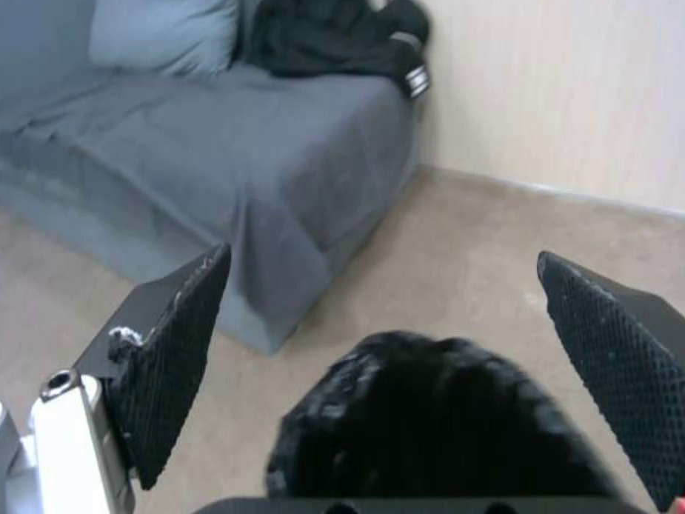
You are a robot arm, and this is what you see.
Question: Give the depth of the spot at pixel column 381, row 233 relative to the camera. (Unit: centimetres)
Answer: Estimated at 97.6 centimetres.

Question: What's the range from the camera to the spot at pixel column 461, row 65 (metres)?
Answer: 1.053 metres from the camera.

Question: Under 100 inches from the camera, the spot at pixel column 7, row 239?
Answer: yes

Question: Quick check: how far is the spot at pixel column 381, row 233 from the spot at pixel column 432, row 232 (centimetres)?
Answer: Best guess: 13.3 centimetres.

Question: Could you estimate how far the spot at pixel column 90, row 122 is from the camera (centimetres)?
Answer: The depth is 80.6 centimetres.

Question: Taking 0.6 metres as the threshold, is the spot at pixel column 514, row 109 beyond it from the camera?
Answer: yes

